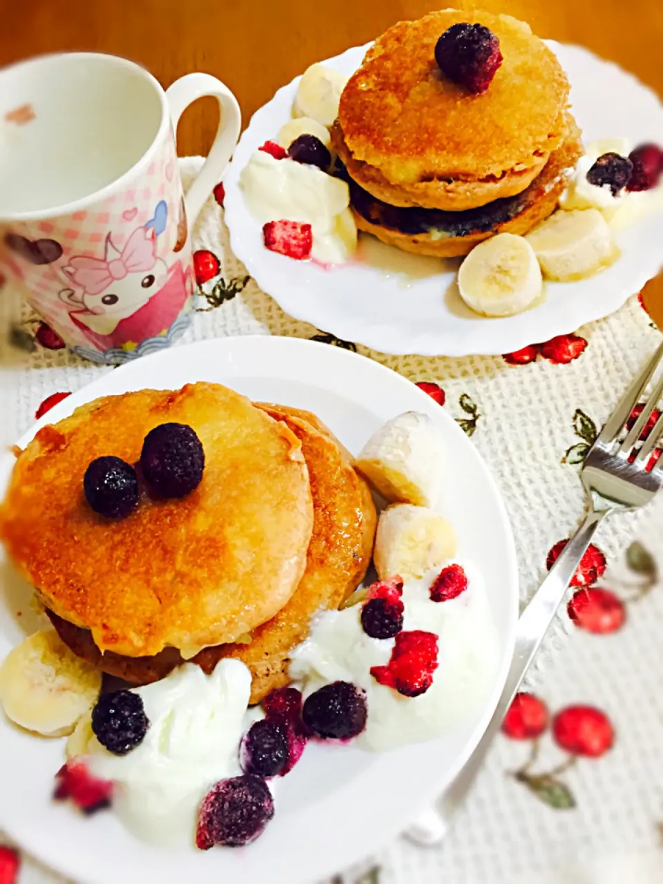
> Identify whichever of the pancake at (452, 116) and the red raspberry at (409, 663) lies farther from the camera.
A. the red raspberry
B. the pancake
B
> Identify whichever of the raspberry at (234, 812) and the surface at (537, 436) lies farther from the camera.
A. the raspberry at (234, 812)
B. the surface at (537, 436)
B
> Identify whichever of the fork handle at (516, 674) and the surface at (224, 314) lies farther from the camera.
A. the surface at (224, 314)
B. the fork handle at (516, 674)
A
> how far between the fork handle at (516, 674) and the red raspberry at (409, 663)
A. 3 centimeters
B. 7 centimeters
C. 5 centimeters
D. 2 centimeters
C
> How far is the surface at (269, 760) from me, looking through this camera?
A. 24 centimeters
B. 36 centimeters
C. 17 centimeters
D. 11 centimeters
B
> Is the banana slice at (406, 460) at less than 57 centimeters from the camera?
A. No
B. Yes
B
> distance from camera to the surface at (324, 706)?
A. 36 centimeters
B. 73 centimeters
A
